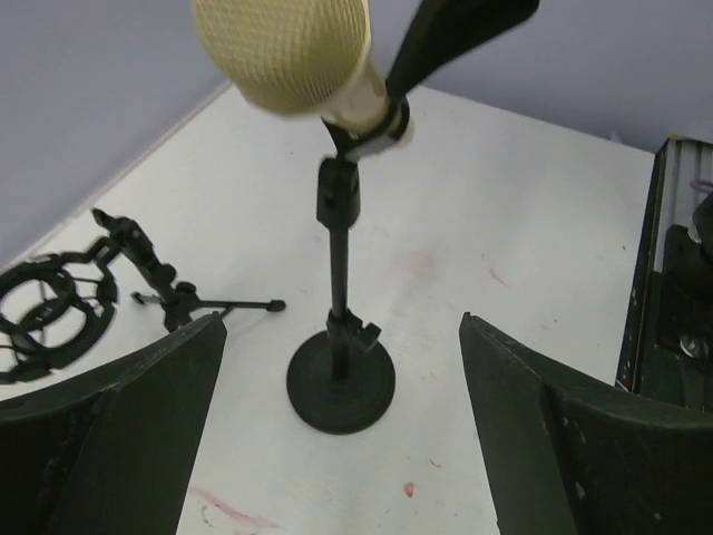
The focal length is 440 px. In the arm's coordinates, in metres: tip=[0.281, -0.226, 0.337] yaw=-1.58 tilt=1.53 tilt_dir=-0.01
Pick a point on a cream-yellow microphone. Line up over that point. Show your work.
Cream-yellow microphone: at (298, 56)
Spot straight below the gripper: (356, 503)
Gap right in the picture ≈ -0.008 m
Gap up in the picture ≈ 0.037 m
Picture right, in the arm's axes = (cos(yaw), sin(yaw)) = (cos(-1.58), sin(-1.58)) = (-0.009, -1.000)
Picture up, in the arm's axes = (-sin(yaw), cos(yaw)) = (1.000, -0.009)
Move = gap right × picture right + gap up × picture up = -0.008 × (-0.009, -1.000) + 0.037 × (1.000, -0.009) = (0.037, 0.008) m
Goal = tip + move = (0.281, -0.226) + (0.037, 0.008) = (0.318, -0.218) m
Length of the move = √(0.037² + 0.008²) = 0.038 m
Already lined up (within 0.02 m)? 0.038 ≥ 0.02, so no
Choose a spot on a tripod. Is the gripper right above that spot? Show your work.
Tripod: at (340, 372)
Spot straight below the gripper: (356, 503)
Gap right in the picture ≈ -0.016 m
Gap up in the picture ≈ 0.116 m
Picture right, in the arm's axes = (cos(yaw), sin(yaw)) = (cos(-1.58), sin(-1.58)) = (-0.009, -1.000)
Picture up, in the arm's axes = (-sin(yaw), cos(yaw)) = (1.000, -0.009)
Move = gap right × picture right + gap up × picture up = -0.016 × (-0.009, -1.000) + 0.116 × (1.000, -0.009) = (0.116, 0.015) m
Goal = tip + move = (0.281, -0.226) + (0.116, 0.015) = (0.397, -0.211) m
Length of the move = √(0.116² + 0.015²) = 0.117 m
Lined up (within 0.02 m)? 0.117 ≥ 0.02, so no
